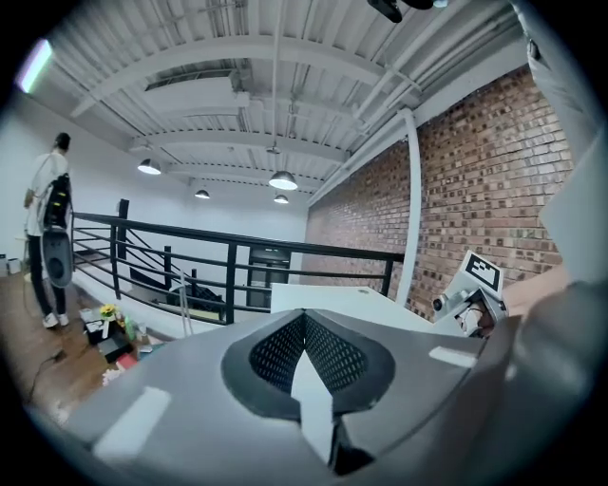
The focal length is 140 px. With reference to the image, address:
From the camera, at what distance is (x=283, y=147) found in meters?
2.575

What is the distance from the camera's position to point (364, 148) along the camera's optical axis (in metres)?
1.940

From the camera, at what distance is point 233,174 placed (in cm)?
426.6

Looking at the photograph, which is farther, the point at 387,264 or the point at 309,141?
the point at 309,141

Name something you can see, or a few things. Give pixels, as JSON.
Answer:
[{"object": "person", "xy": [43, 237]}]

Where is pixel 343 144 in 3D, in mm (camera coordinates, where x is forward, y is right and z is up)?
(2604, 822, 1987)

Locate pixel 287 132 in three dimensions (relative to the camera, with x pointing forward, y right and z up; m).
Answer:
(2.424, -0.322, 2.125)

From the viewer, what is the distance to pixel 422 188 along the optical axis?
43.66 inches

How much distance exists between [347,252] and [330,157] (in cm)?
244.7

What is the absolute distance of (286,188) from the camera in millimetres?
2725

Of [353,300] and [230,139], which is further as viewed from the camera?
[230,139]

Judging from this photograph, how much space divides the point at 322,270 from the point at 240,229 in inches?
141.09

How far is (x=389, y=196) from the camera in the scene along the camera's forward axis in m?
1.596

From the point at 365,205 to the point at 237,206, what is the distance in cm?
478.0

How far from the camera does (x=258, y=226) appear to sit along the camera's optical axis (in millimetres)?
5451

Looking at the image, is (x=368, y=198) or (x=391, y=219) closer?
(x=391, y=219)

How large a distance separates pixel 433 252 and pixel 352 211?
5.517ft

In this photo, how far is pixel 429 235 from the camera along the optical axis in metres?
1.017
